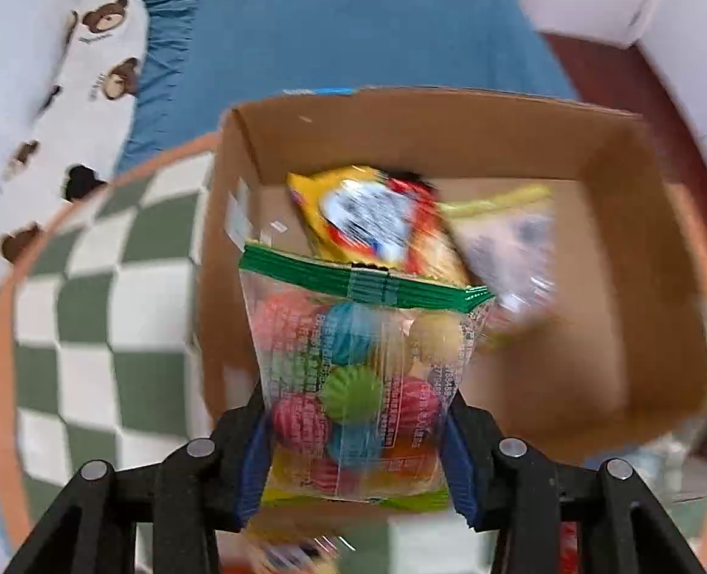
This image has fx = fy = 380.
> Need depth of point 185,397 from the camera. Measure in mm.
About 273 mm
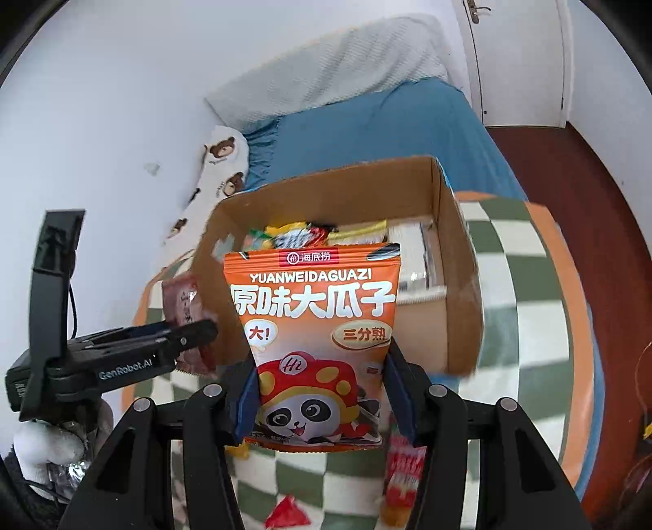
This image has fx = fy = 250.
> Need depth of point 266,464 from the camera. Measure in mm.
About 288 mm
